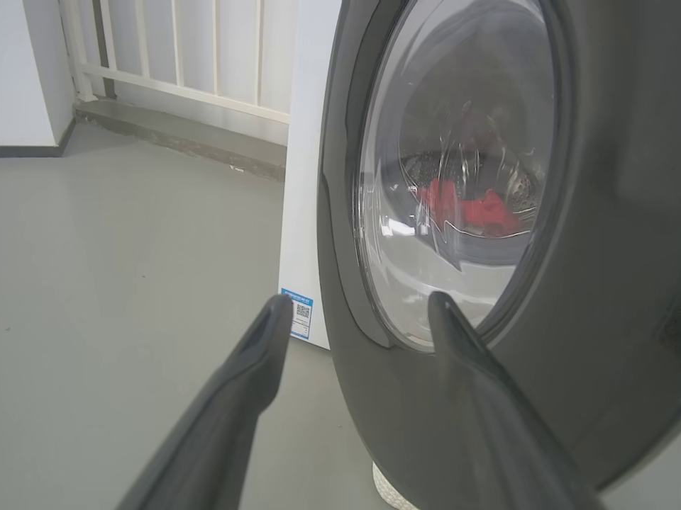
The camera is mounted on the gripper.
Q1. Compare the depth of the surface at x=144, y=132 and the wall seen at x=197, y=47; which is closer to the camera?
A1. the wall seen at x=197, y=47

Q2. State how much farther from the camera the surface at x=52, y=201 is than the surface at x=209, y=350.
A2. approximately 31.7cm

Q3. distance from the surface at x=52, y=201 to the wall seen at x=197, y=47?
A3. approximately 63.8cm

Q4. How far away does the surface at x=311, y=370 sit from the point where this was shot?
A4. approximately 69.9cm

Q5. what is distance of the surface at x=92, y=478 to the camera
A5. approximately 49.0cm

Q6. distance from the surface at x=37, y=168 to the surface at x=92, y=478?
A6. approximately 109.5cm

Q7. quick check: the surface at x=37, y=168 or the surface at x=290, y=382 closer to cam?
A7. the surface at x=290, y=382

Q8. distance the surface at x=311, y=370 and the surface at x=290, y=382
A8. approximately 5.2cm

